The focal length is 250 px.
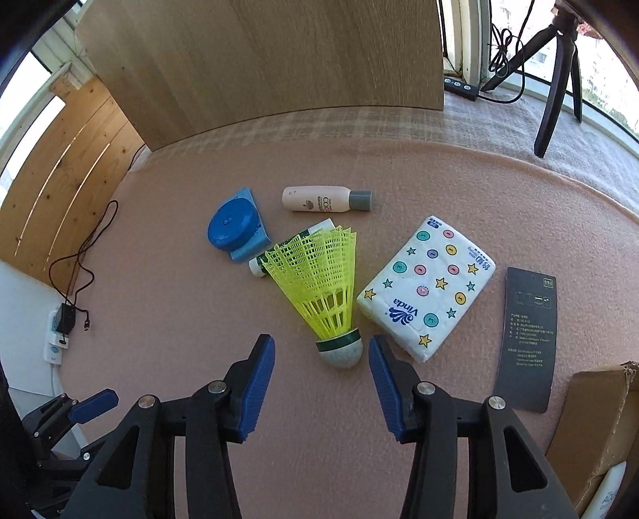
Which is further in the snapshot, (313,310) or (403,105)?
(403,105)

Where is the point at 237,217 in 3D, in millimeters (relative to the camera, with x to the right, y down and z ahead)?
(-70, -51, 197)

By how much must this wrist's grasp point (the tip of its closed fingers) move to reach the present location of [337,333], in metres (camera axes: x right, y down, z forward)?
(0.008, -0.005, 0.008)

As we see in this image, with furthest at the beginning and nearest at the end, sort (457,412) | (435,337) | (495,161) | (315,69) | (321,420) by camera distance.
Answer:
1. (315,69)
2. (495,161)
3. (321,420)
4. (435,337)
5. (457,412)

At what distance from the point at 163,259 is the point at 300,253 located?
0.679ft

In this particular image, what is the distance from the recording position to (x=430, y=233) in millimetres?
136

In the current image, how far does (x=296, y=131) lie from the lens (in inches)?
9.88

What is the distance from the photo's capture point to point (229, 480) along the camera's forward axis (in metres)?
0.044

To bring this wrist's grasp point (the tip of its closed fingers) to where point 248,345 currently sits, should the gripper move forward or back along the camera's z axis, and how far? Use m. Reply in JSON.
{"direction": "forward", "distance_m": 0.047}

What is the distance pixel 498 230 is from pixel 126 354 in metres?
0.393

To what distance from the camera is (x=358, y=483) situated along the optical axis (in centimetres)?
12.0

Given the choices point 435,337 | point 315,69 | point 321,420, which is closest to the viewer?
point 435,337

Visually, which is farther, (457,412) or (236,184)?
(236,184)

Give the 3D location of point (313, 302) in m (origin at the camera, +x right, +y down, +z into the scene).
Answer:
(-0.004, 0.013, 0.134)

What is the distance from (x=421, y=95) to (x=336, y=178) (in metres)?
0.148

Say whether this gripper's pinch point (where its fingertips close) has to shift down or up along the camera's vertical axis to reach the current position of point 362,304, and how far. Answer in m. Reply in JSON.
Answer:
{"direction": "up", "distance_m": 0.021}

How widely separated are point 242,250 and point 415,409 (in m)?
0.174

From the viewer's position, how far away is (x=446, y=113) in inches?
7.97

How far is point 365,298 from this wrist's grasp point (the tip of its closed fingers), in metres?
0.035

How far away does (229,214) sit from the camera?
0.202 meters

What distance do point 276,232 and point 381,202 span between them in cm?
9.0

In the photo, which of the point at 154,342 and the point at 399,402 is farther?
the point at 154,342

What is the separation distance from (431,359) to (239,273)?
6.33 inches

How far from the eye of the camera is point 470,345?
0.431 ft

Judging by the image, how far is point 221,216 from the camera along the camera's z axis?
8.08 inches

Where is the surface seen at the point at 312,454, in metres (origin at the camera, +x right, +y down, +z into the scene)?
(-0.006, 0.119, 0.135)

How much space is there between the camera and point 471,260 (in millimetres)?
123
